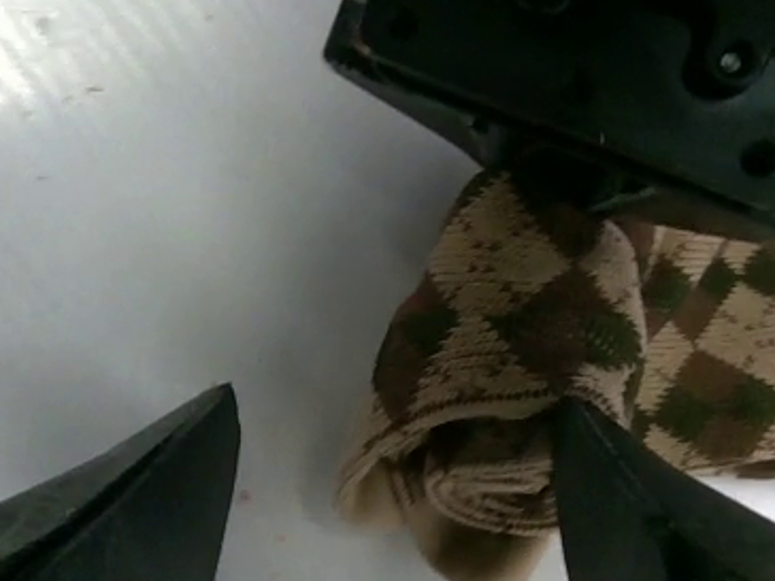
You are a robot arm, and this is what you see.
From the tips of the fingers, how far forward along the approach axis is the sock at (724, 345) in mm? -> Approximately 45 mm
how far left-right is the sock at (724, 345) relative to the hand
Give it in mm. -> Right: 80 mm
